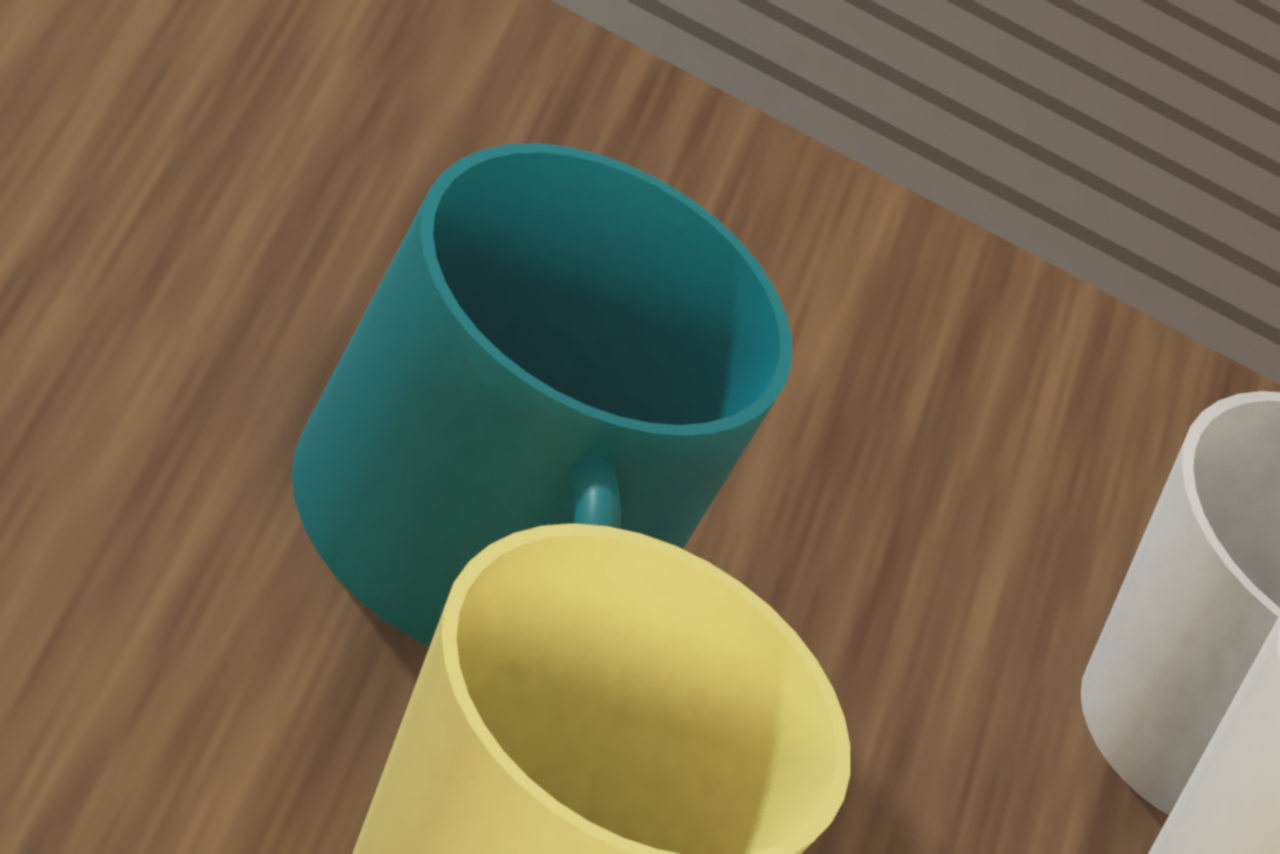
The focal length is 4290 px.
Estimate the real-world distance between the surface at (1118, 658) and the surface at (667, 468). 5.9 inches
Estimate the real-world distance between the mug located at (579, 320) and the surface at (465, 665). 6.7 inches
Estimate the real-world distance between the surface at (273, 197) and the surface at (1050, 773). 9.2 inches
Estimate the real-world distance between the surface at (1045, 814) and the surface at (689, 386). 5.2 inches
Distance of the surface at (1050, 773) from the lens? 40.2 inches
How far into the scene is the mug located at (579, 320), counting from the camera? 39.7 inches
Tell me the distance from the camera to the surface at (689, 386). 39.2 inches
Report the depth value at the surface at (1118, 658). 40.2 inches
